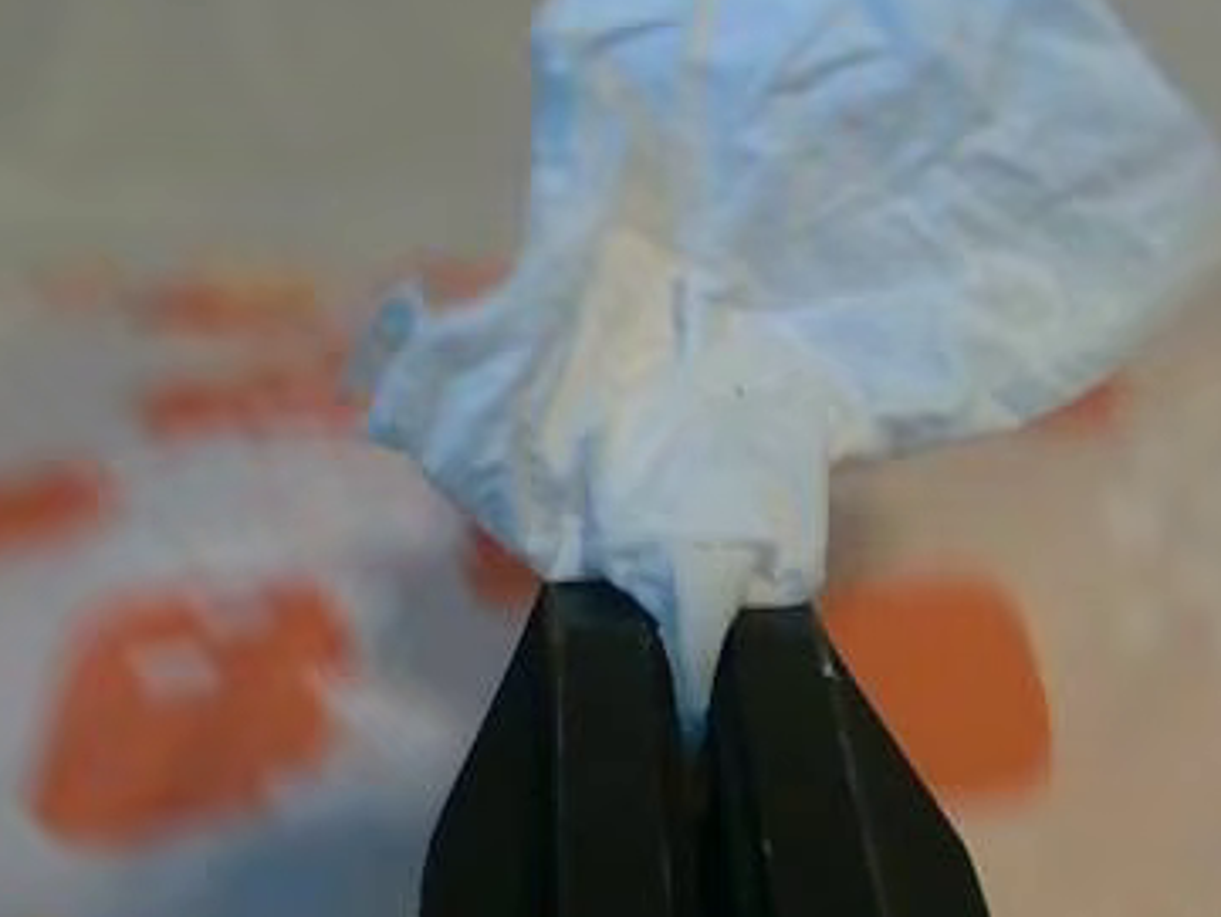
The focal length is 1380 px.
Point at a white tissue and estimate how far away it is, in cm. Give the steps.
Location: (874, 187)
Edges: (547, 0), (978, 430)
Size in pixels = sqrt((978 - 547)**2 + (430 - 0)**2) = 609 px
Real size ~ 5.5 cm
Distance = focal length * real size / size in pixels = 1380 * 5.5 / 609 = 12.5 cm
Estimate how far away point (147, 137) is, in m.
0.47
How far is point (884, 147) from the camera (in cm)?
12.6
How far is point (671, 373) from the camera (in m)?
0.11
